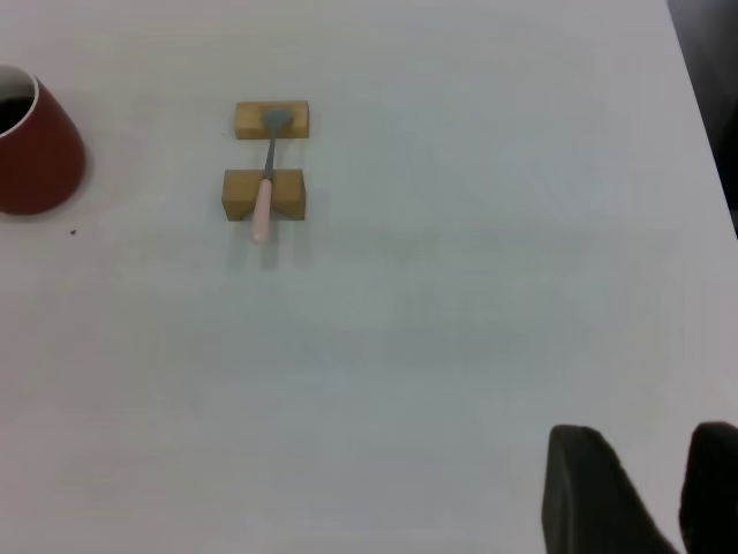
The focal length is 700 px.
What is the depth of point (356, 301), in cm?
51.9
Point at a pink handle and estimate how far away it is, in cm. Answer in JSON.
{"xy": [260, 224], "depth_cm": 50.2}
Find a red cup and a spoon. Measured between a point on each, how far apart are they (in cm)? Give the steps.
Red cup: pixel (42, 149), depth ≈ 50.8 cm
Spoon: pixel (278, 118), depth ≈ 59.5 cm
Offset across the image ≈ 16.5 cm
Depth offset = 59.5 − 50.8 = 8.7 cm
Total distance = √(offset across the image² + depth offset²) = √(16.5² + 8.7²) = 18.7 cm
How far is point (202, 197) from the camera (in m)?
0.567
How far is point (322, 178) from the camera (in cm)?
57.7
